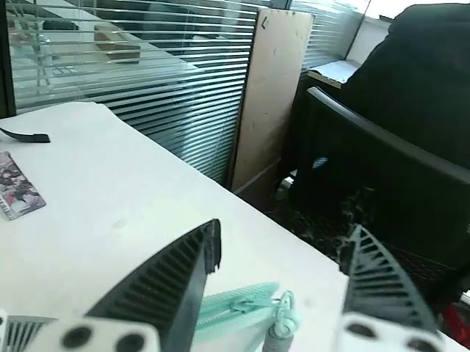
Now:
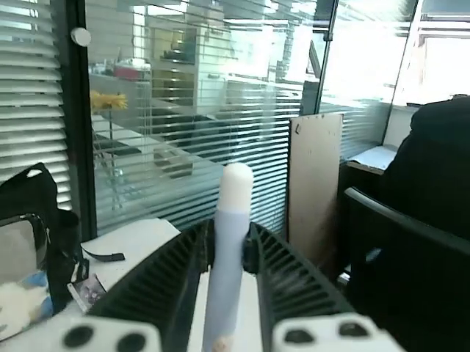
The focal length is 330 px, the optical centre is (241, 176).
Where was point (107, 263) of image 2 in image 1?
[27, 145]
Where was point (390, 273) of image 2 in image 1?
[337, 182]
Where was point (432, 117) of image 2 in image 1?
[414, 20]
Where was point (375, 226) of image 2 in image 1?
[333, 132]
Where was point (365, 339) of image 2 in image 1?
on the gripper
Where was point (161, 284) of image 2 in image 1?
on the gripper
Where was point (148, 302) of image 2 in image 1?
on the gripper
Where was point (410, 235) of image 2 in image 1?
[366, 144]
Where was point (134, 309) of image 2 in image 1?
on the gripper
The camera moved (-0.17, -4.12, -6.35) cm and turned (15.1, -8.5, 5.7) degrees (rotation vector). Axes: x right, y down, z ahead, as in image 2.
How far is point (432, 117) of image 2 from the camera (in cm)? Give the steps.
Same point in image 1: (414, 20)
Lens distortion: small
Without the rotation = (414, 20) rotated by (-15.1, 8.5, -5.7) degrees = (449, 90)
Shift in y = 90 - 117 = -27 px
Pixels from centre = 90 - 176 = -86 px
Depth = (focal length · move down - pixels from centre · move ahead) / shift = (330 · (-4.12) - (-86) · (-6.35)) / (-27) = (-1359.6 - 546.1) / (-27) = -1905.7 / (-27) = 70.6 cm
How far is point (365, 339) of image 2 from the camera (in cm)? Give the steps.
Same point in image 1: it moves with the camera, so can't triangulate
Depth ≈ 7.5 cm
